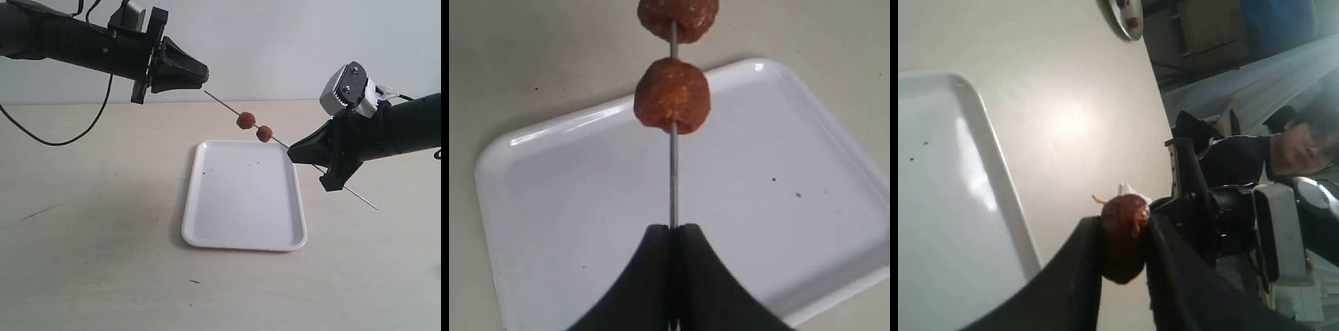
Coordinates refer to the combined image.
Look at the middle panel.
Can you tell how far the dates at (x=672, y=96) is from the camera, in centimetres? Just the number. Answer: 11.0
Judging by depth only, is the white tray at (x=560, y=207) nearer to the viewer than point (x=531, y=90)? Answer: yes
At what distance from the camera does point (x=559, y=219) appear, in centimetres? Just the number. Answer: 26.3
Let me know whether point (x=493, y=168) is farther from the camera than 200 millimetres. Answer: yes
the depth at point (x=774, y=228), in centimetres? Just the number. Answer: 26.4
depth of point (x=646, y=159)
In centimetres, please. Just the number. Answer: 28.8
